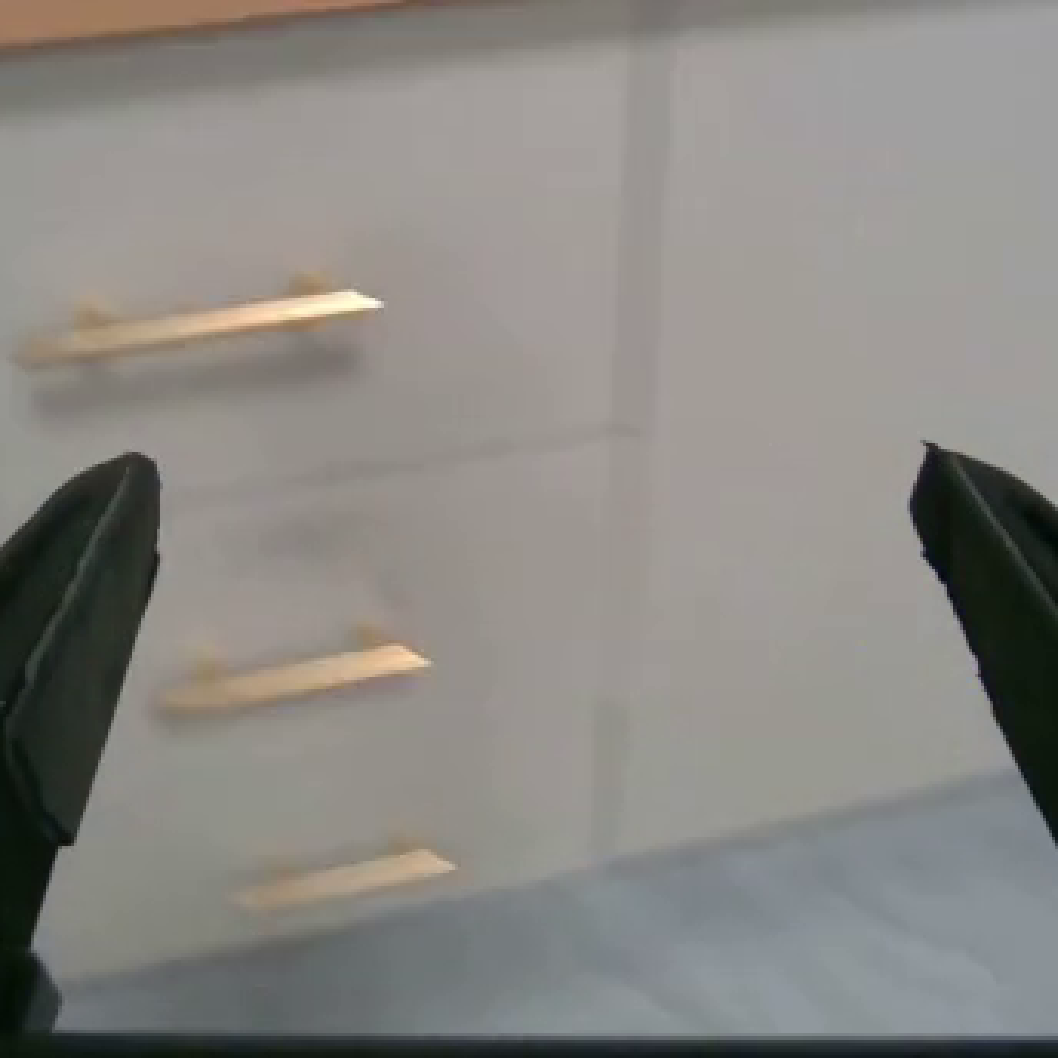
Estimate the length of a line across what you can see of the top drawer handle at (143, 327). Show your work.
Physical size ~ 14.2 cm
Opposite edges: (23, 346), (361, 293)
Size in the image = sqrt((361 - 23)**2 + (346 - 293)**2) = 342 px
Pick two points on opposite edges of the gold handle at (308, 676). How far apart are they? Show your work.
Physical size ~ 14.6 cm
Opposite edges: (163, 695), (425, 661)
Size in the image = sqrt((425 - 163)**2 + (695 - 661)**2) = 264 px
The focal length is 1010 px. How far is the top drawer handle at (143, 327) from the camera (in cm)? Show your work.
Depth = focal length * physical size / size in the image = 1010 * 14.2 / 342 = 41.9 cm
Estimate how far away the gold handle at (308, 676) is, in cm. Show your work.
Depth = focal length * physical size / size in the image = 1010 * 14.6 / 264 = 55.9 cm
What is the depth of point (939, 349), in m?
0.52
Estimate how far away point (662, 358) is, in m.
0.49
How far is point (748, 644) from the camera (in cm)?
63.2
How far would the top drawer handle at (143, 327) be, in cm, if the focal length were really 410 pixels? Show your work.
Depth = focal length * physical size / size in the image = 410 * 14.2 / 342 = 17.0 cm
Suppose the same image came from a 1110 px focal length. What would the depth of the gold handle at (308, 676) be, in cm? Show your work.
Depth = focal length * physical size / size in the image = 1110 * 14.6 / 264 = 61.4 cm
